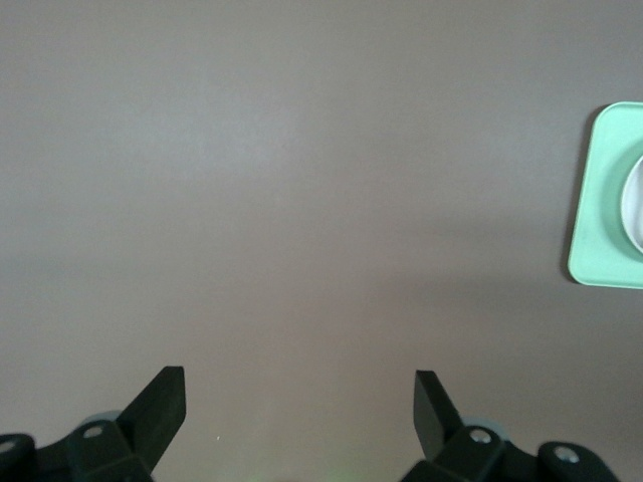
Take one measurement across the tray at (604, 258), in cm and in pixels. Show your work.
Real size ≈ 26.1 cm
Edges: (605, 108), (605, 285)
Size in pixels = 285 - 108 = 177 px
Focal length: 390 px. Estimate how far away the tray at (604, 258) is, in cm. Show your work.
Depth = focal length * real size / size in pixels = 390 * 26.1 / 177 = 57.5 cm
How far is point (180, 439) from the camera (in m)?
0.678
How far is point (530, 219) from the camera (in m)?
0.584
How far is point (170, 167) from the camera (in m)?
0.600
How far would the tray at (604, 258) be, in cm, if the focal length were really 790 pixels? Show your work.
Depth = focal length * real size / size in pixels = 790 * 26.1 / 177 = 116.5 cm
